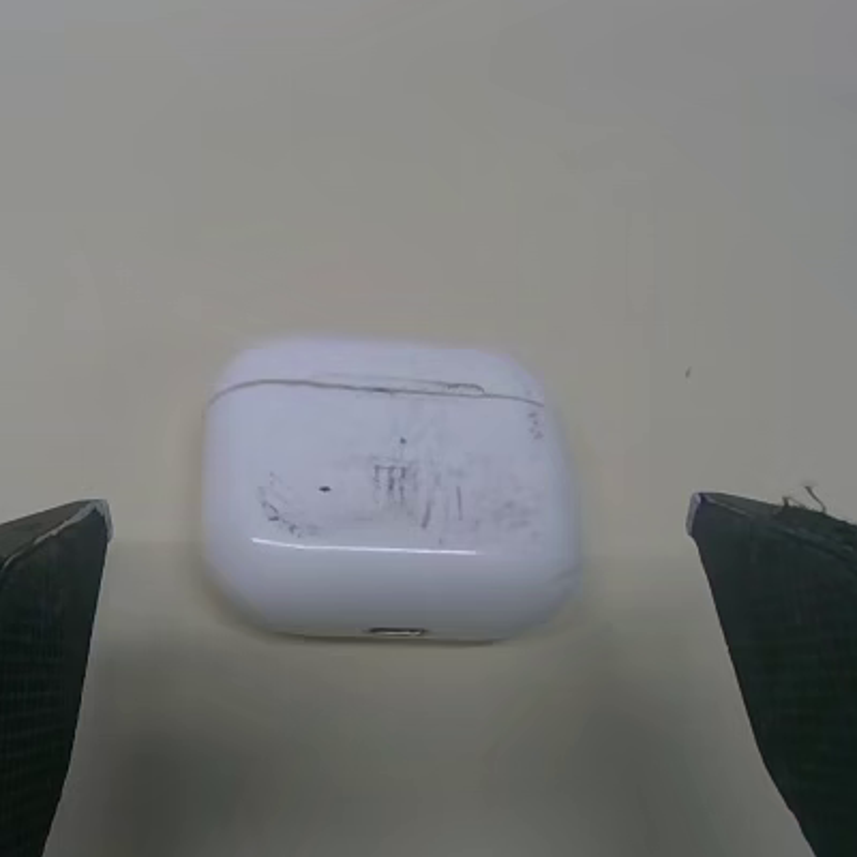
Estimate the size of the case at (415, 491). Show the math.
True size ~ 4.8 cm
Opposite edges: (203, 483), (573, 497)
Size in pixels = sqrt((573 - 203)**2 + (497 - 483)**2) = 370 px
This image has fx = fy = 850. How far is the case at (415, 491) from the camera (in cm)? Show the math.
Distance = focal length * true size / size in pixels = 850 * 4.8 / 370 = 11.0 cm
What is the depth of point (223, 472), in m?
0.105
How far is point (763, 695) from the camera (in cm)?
8.5
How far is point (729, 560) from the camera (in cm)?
9.2
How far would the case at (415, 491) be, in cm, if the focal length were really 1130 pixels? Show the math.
Distance = focal length * true size / size in pixels = 1130 * 4.8 / 370 = 14.7 cm
